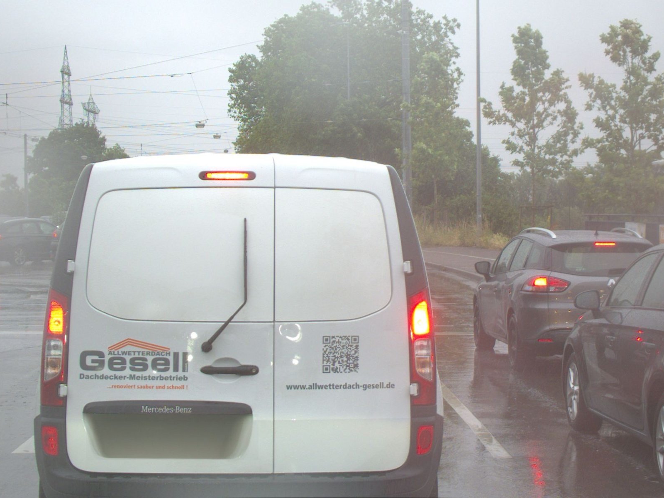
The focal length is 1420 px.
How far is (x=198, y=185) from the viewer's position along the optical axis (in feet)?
19.0

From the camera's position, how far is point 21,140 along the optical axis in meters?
5.71

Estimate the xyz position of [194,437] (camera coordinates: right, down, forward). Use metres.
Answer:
(-0.55, 0.75, 5.71)

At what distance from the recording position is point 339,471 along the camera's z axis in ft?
18.9

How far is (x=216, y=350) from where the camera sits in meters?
5.74

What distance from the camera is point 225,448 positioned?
5.74 meters

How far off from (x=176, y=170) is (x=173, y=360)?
78cm

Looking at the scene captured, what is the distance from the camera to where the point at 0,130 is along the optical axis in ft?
18.9

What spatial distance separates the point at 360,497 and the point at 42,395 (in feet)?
4.56

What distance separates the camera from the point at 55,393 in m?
5.81

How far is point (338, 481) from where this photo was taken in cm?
576

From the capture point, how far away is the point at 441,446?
19.3ft

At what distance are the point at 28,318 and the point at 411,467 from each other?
5.48 feet

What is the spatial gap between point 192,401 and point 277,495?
0.51 metres

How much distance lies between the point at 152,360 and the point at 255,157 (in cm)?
92

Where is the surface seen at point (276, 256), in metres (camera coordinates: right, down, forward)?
(-0.23, 0.03, 5.79)

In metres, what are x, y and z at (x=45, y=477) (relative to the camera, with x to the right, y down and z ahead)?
(-1.16, 0.92, 5.75)

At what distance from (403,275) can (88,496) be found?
1544mm
